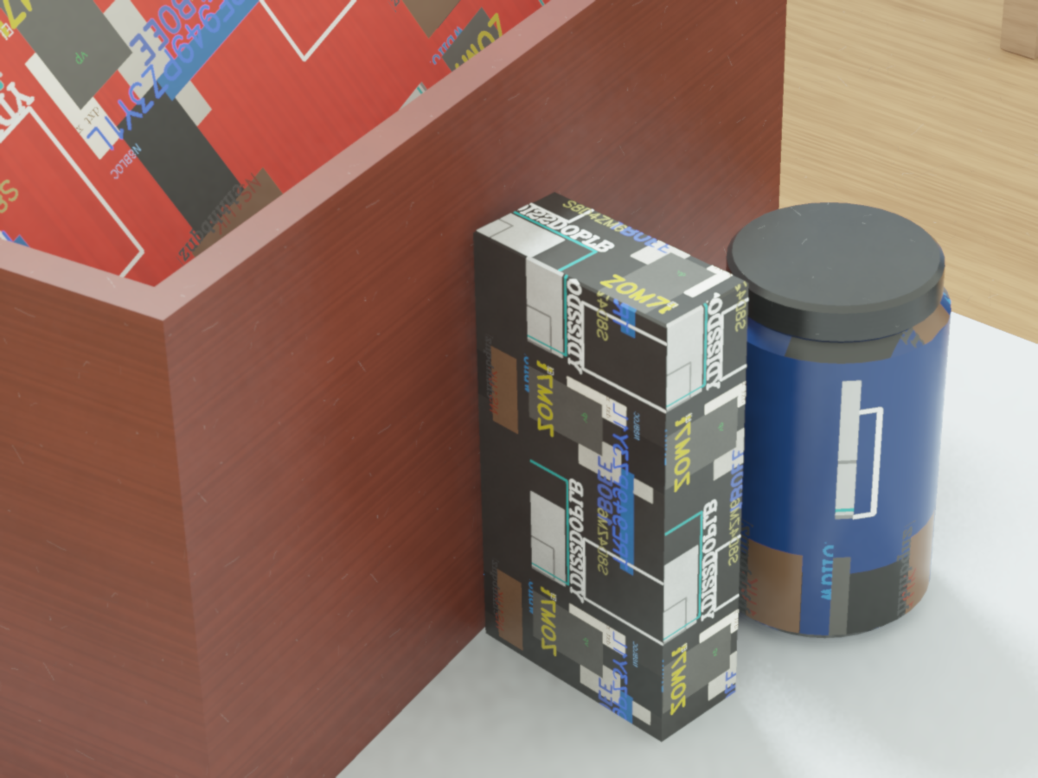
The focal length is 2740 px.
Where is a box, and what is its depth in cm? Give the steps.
Pixel: (611, 459)
Edge pixels: (610, 219), (610, 711)
Size in pixels = 711 − 219 = 492 px
Physical size ≈ 17.9 cm
Distance from the camera = focal length × physical size / size in pixels = 2740 × 17.9 / 492 = 99.7 cm
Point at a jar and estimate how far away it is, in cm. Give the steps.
Pixel: (839, 416)
Edge pixels: (835, 202), (851, 635)
Size in pixels = √((851 − 835)² + (635 − 202)²) = 433 px
Physical size ≈ 15.8 cm
Distance from the camera = focal length × physical size / size in pixels = 2740 × 15.8 / 433 = 100.0 cm
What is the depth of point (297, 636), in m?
0.896
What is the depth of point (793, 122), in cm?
288.6
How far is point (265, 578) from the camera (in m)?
0.868
